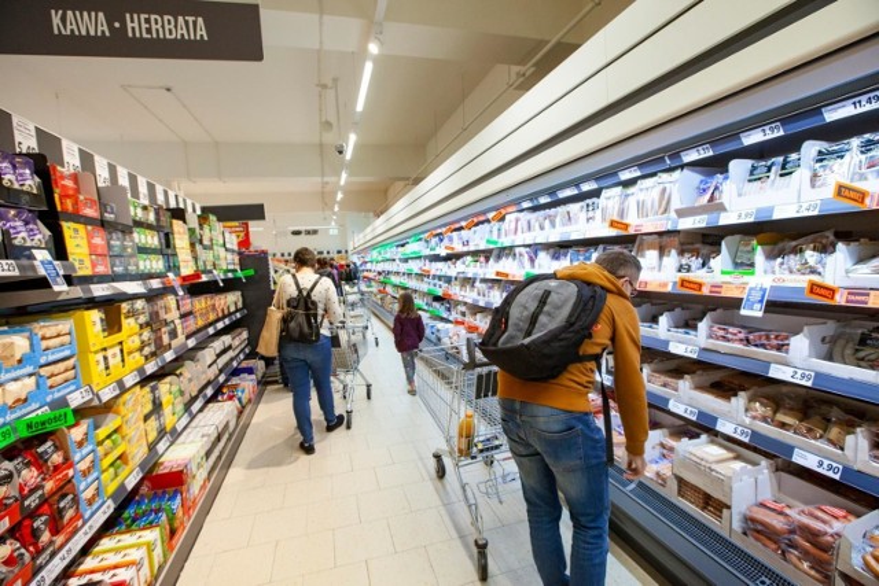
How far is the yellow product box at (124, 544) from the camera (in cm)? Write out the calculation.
Opposite edges: (92, 551), (164, 551)
True size ≈ 35.1 cm
Size in pixels = 164 − 92 = 72 px
Focal length ≈ 400 px
Distance from the camera = focal length × true size / size in pixels = 400 × 35.1 / 72 = 195.0 cm
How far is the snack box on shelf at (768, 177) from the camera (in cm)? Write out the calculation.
Opposite edges: (728, 185), (800, 177)
True size ≈ 30.3 cm
Size in pixels = √((800 − 728)² + (185 − 177)²) = 72 px
Distance from the camera = focal length × true size / size in pixels = 400 × 30.3 / 72 = 168.3 cm
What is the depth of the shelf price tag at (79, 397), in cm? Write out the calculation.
Opposite edges: (68, 404), (92, 391)
True size ≈ 11.4 cm
Size in pixels = √((92 − 68)² + (404 − 391)²) = 27 px
Distance from the camera = focal length × true size / size in pixels = 400 × 11.4 / 27 = 168.9 cm
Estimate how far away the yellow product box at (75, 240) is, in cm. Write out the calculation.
Opposite edges: (70, 221), (70, 255)
True size ≈ 14.3 cm
Size in pixels = 255 − 221 = 34 px
Distance from the camera = focal length × true size / size in pixels = 400 × 14.3 / 34 = 168.2 cm
